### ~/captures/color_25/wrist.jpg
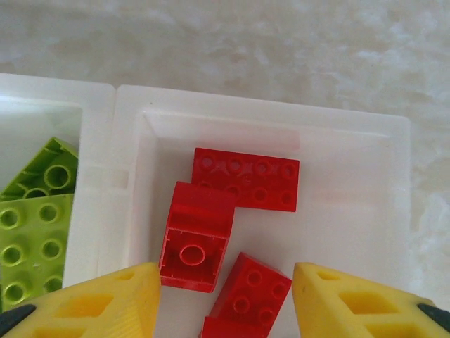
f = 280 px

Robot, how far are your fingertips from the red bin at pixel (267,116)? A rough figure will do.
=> 6 centimetres
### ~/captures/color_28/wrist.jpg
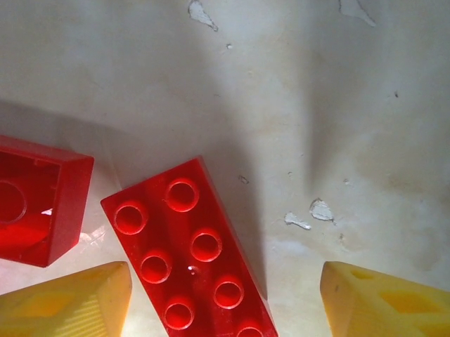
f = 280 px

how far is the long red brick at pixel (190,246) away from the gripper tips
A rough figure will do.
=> 2 centimetres
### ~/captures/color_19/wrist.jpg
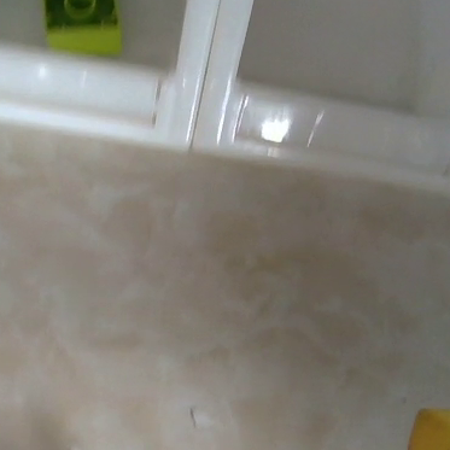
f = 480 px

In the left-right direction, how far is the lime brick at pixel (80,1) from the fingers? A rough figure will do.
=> left 4 centimetres
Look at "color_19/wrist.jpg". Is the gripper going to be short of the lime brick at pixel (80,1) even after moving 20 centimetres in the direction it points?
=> no
